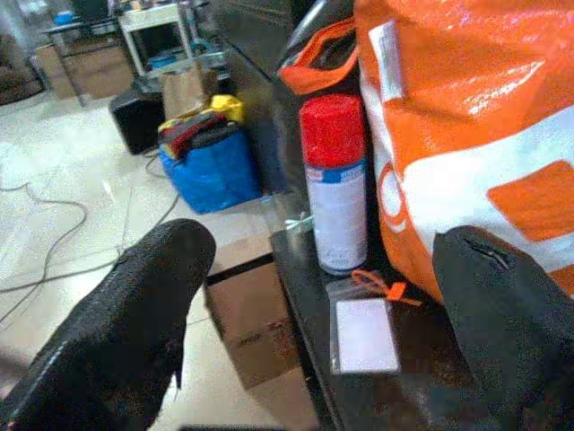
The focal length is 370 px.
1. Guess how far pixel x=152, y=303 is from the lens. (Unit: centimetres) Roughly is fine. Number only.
7
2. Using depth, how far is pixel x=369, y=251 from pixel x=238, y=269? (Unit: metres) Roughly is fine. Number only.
0.51
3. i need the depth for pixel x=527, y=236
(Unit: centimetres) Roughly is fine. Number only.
26
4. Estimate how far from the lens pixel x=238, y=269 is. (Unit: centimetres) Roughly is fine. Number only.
89
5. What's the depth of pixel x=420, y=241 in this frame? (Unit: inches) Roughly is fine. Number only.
13
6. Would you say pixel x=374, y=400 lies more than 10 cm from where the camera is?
yep
